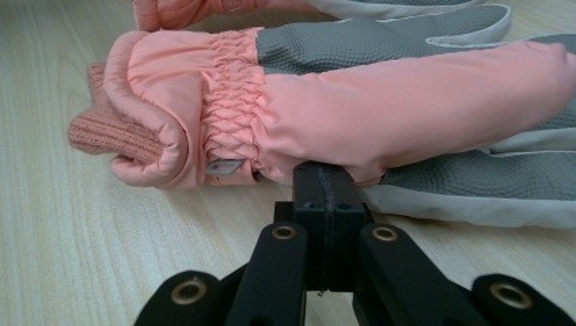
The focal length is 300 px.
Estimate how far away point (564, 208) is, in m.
0.092
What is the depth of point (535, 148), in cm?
9.7
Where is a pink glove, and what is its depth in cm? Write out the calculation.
Pixel: (371, 118)
Edge pixels: (118, 110), (568, 100)
Apparent size = sqrt((568 - 118)**2 + (110 - 100)**2) = 450 px
Actual size ~ 12.7 cm
Depth = focal length * actual size / apparent size = 300 * 12.7 / 450 = 8.5 cm
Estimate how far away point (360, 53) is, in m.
0.100
